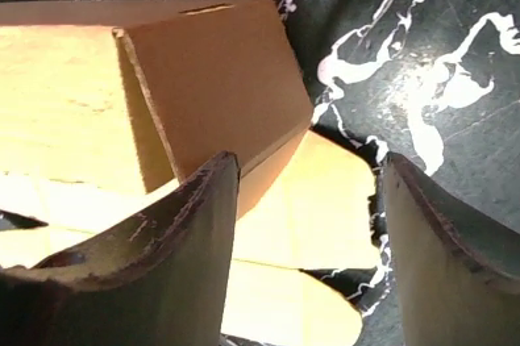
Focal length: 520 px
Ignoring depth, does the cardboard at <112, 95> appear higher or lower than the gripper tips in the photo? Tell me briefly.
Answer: The cardboard at <112, 95> is higher in the photo.
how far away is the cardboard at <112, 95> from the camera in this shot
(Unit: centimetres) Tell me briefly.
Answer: 13.9 cm.
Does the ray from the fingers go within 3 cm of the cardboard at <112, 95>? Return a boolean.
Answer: false
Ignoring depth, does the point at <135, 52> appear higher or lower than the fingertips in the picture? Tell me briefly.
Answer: In the picture, the point at <135, 52> appears higher than the fingertips.
